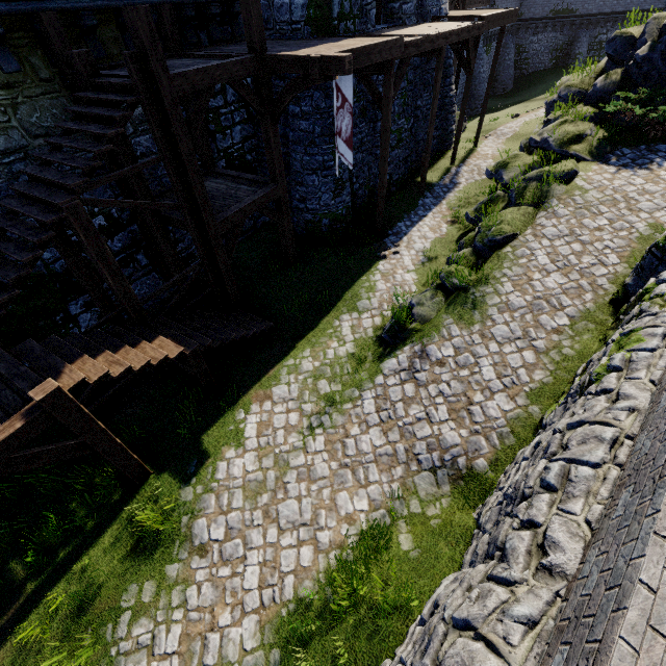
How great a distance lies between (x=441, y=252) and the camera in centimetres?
1234

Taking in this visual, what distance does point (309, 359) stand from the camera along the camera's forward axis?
910cm

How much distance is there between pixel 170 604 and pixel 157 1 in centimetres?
1357

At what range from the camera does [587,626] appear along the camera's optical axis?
222 centimetres

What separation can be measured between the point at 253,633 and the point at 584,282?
33.8 ft

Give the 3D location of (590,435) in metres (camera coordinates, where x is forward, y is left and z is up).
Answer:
(3.97, -3.07, -1.22)

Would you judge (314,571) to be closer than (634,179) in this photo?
Yes

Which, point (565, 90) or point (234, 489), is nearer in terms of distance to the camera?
point (234, 489)

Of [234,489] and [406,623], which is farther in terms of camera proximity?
[234,489]

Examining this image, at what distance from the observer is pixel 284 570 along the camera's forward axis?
582cm

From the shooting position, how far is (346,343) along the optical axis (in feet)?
31.1

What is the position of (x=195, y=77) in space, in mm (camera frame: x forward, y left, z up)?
(6898, 2856, 5292)

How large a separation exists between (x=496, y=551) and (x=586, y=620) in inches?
60.1

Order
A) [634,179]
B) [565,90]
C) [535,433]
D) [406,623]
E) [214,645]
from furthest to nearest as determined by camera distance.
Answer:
[565,90] > [634,179] > [535,433] > [214,645] > [406,623]

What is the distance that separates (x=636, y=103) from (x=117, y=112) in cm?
1629

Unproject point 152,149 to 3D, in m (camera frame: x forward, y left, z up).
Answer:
(10.10, 5.48, 5.57)

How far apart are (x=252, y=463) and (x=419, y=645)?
14.9ft

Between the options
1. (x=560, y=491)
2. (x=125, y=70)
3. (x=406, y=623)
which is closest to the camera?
(x=560, y=491)

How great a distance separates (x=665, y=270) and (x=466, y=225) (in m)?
7.65

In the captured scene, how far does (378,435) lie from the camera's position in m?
7.34

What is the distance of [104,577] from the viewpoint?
594 cm

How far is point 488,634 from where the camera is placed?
2795 mm

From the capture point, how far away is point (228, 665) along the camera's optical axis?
16.6 feet
